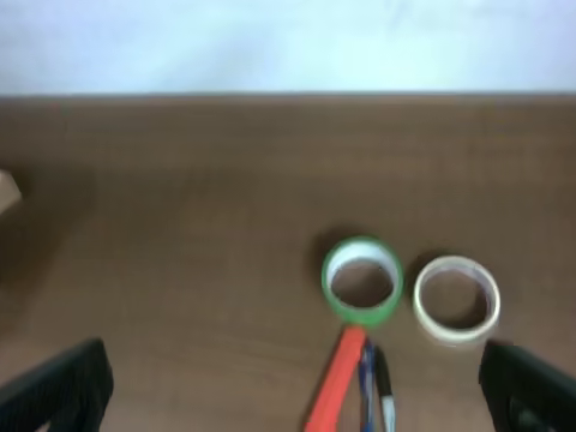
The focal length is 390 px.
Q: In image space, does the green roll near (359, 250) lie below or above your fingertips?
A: The green roll near (359, 250) appears above the fingertips in the frame.
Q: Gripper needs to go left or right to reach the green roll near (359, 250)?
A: Should be right.
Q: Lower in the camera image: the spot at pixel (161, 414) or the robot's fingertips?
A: In the camera image, the spot at pixel (161, 414) appears lower than the robot's fingertips.
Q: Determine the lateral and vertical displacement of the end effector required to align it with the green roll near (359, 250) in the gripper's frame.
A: The gripper should go 70mm right and 162mm down.
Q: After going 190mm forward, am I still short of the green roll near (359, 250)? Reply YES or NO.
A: YES.
